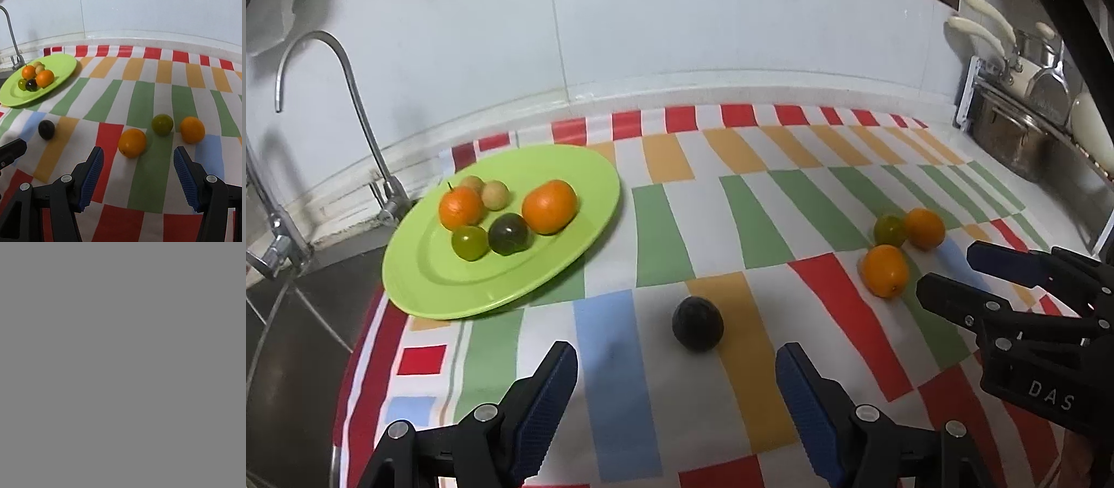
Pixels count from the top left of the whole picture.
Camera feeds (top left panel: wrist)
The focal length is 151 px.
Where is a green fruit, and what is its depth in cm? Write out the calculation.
Location: (162, 124)
Opposite edges: (156, 134), (167, 114)
Size in pixels = sqrt((167 - 156)^2 + (134 - 114)^2) = 23 px
Real size: about 2.9 cm
Depth = focal length * real size / size in pixels = 151 * 2.9 / 23 = 19.0 cm
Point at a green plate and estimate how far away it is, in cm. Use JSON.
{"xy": [14, 97], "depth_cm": 24.7}
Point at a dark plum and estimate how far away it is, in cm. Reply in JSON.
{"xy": [46, 129], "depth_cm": 18.1}
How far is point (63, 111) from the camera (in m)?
0.230
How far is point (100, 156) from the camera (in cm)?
10.9
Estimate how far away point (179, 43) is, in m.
0.365
